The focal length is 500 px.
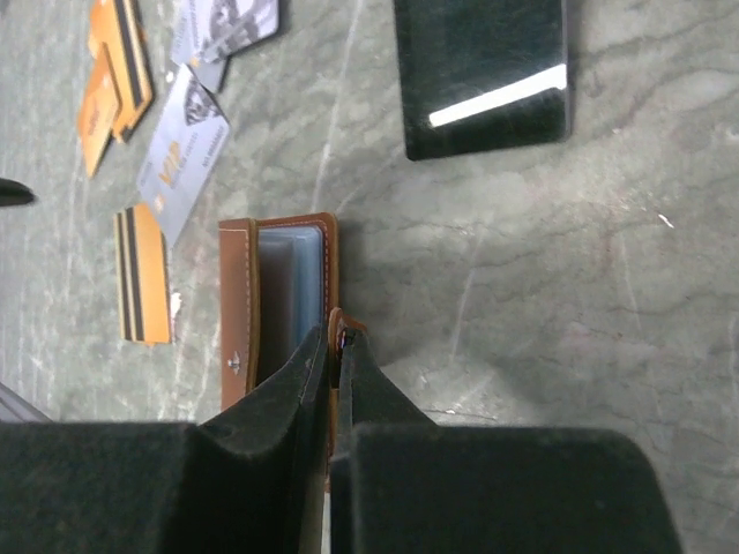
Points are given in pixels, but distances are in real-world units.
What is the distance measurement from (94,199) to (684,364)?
379 millimetres

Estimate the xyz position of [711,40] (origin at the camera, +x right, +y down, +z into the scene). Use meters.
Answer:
(0.074, -0.051, 0.109)

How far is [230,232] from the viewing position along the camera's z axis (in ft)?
0.554

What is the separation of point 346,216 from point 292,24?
0.085 m

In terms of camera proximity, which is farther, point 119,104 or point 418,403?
point 119,104

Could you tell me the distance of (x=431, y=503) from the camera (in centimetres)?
3.0

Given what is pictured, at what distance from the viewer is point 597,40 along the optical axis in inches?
4.91

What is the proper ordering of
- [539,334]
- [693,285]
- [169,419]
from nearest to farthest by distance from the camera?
[693,285] < [539,334] < [169,419]

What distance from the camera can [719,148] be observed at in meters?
0.109

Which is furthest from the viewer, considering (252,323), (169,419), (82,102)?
(82,102)

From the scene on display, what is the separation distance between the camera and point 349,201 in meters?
0.186

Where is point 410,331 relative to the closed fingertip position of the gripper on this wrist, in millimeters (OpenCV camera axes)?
(23, 0, 21)

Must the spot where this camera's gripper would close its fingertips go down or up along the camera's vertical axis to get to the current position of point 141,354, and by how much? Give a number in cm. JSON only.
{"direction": "down", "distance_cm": 3.2}

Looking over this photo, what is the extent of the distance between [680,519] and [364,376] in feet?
0.277

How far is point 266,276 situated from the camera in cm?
17.3

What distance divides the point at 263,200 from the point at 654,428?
16.9cm

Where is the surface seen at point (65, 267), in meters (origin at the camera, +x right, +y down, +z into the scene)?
(-0.259, -0.008, 0.418)

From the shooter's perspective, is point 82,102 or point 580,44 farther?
point 82,102

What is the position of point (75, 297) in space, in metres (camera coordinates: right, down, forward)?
(-0.241, 0.017, 0.403)

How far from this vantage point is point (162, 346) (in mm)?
300

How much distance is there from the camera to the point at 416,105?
0.523 ft

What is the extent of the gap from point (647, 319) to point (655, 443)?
0.030m

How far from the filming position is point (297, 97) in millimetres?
202

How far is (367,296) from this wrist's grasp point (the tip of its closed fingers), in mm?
36

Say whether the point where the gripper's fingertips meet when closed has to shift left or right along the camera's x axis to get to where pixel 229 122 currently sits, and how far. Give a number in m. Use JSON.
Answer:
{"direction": "left", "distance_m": 0.058}

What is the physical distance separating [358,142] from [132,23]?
8.09 inches

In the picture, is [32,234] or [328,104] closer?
[328,104]
